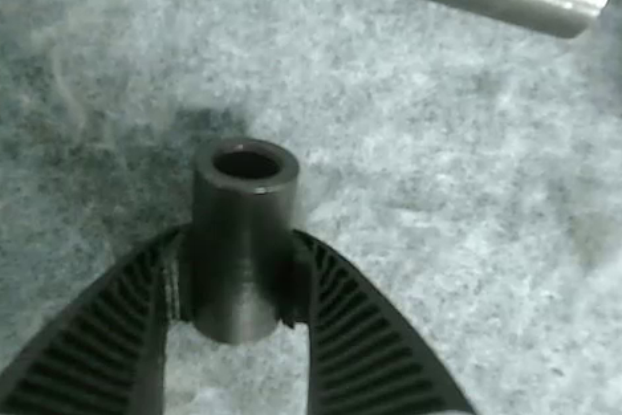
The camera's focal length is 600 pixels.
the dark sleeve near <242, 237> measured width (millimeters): 21
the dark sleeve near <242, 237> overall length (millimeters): 37
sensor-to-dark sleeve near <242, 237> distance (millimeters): 99
